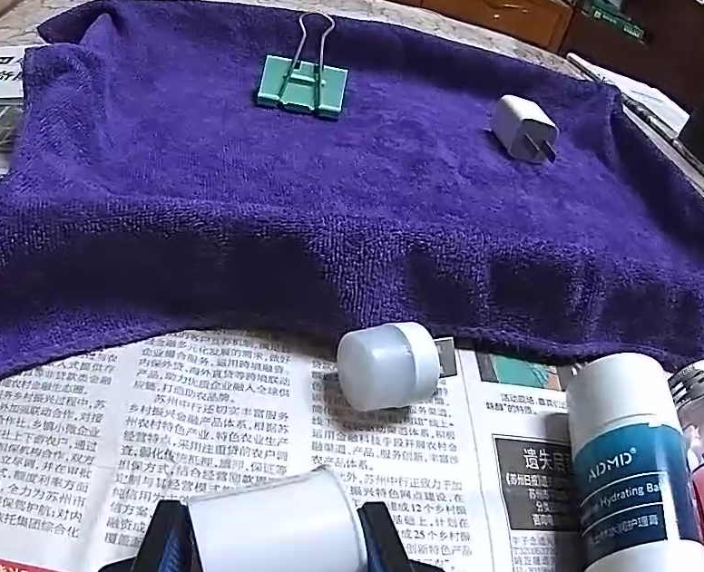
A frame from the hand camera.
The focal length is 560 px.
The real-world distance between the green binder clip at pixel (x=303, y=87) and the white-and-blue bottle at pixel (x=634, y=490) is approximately 22.5 cm.
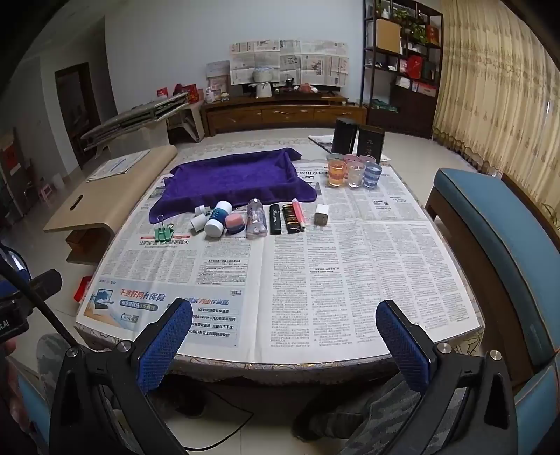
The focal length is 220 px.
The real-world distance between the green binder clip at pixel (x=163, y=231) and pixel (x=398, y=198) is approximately 55.4 cm.
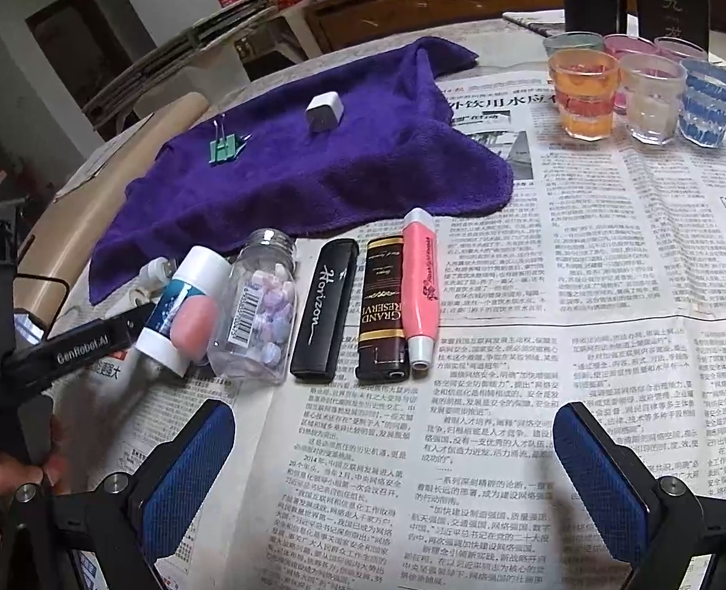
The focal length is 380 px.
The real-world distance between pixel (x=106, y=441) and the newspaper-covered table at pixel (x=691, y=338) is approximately 34.0 cm.
